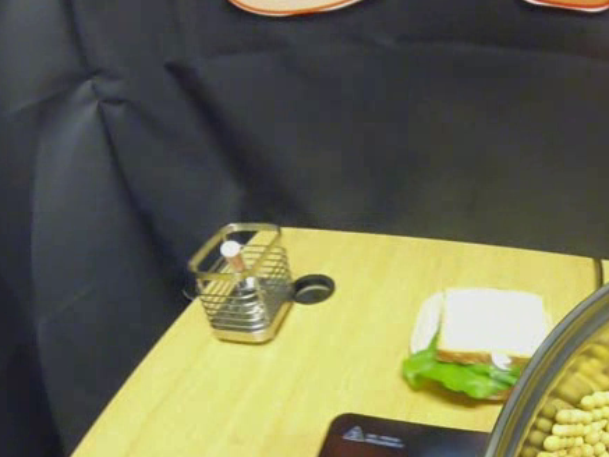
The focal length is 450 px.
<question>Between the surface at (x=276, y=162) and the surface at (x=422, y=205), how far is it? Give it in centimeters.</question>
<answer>around 24.1 cm</answer>
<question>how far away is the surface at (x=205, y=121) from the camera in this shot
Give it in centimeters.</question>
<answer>around 70.1 cm</answer>
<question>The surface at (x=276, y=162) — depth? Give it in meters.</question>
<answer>around 0.702 m</answer>
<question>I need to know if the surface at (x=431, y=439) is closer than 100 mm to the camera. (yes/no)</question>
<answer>no</answer>
